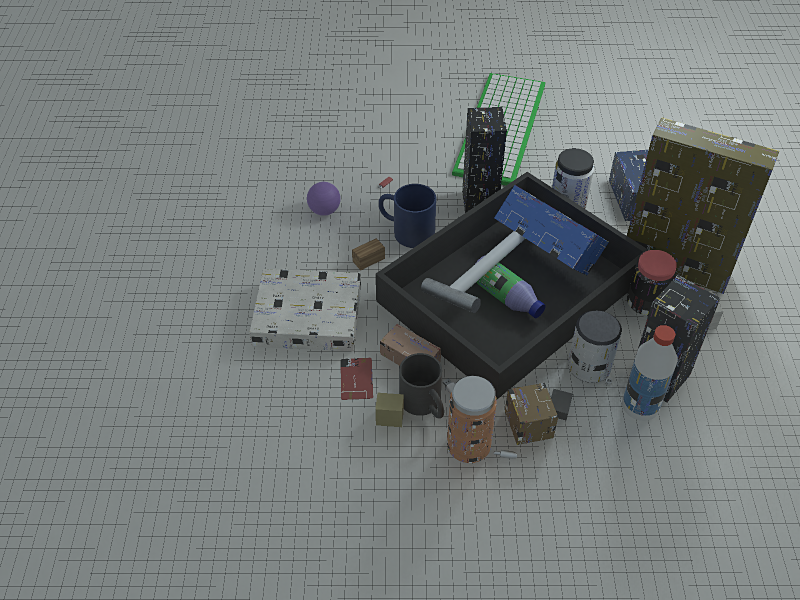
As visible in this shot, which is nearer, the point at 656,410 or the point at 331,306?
the point at 656,410

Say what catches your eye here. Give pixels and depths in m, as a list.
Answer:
- mug (412, 222): 1.729 m

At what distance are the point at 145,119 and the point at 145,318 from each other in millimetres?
584

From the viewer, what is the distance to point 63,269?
174.6cm

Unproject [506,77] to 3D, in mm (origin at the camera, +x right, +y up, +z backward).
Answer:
(244, 509, -2115)

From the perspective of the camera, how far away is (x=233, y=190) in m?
1.890

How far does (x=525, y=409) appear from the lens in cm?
145.9

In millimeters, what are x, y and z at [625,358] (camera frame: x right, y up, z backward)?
(391, -101, -1603)

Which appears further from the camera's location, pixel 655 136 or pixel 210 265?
pixel 210 265

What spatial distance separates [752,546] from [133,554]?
917 mm

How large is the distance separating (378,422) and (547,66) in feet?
3.513

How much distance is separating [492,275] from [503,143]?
9.84 inches

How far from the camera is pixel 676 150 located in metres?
1.533

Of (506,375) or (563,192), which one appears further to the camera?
(563,192)

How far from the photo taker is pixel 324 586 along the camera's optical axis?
4.373 ft

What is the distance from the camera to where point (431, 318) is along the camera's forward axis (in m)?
1.566

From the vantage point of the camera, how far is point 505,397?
1.550m

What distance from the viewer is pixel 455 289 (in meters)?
1.591
